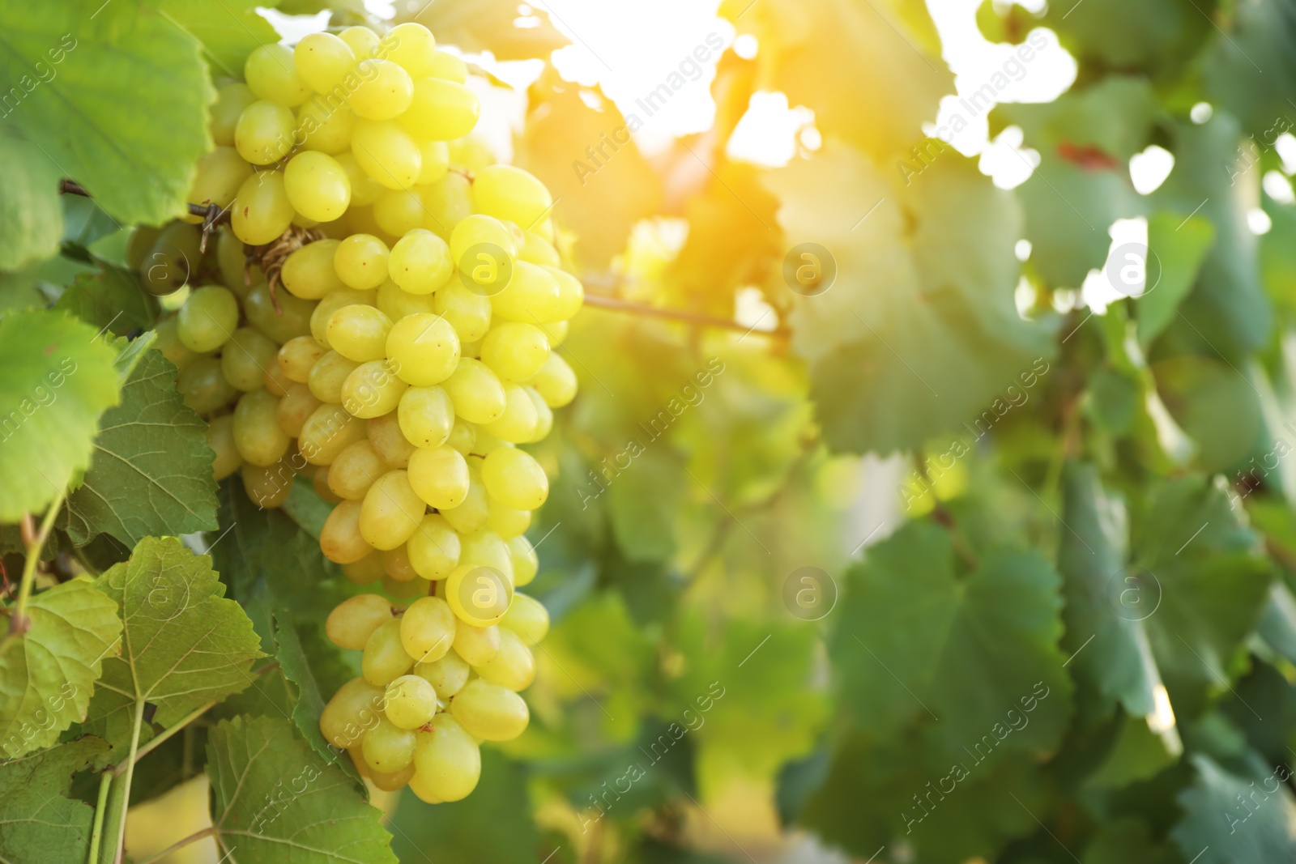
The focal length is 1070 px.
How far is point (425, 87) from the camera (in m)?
0.274
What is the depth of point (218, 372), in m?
0.290
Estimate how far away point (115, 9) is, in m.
0.237
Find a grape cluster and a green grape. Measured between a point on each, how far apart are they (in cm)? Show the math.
Grape cluster: pixel (384, 373), depth ≈ 26.3 cm
Green grape: pixel (445, 762), depth ≈ 26.0 cm
Gap in the image plane ≈ 9.6 cm
Depth gap = 26.3 - 26.0 = 0.3 cm
Total distance = √(gap in the image plane² + depth gap²) = √(9.6² + 0.3²) = 9.6 cm
